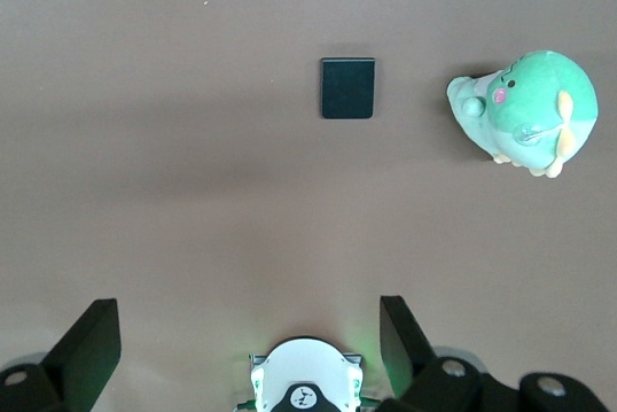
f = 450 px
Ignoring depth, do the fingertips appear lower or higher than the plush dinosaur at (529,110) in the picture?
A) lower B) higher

A

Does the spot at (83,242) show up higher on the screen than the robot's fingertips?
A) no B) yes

B

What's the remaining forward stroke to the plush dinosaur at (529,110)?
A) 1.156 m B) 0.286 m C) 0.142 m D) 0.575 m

B

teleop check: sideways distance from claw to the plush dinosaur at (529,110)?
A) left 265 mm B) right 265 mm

B

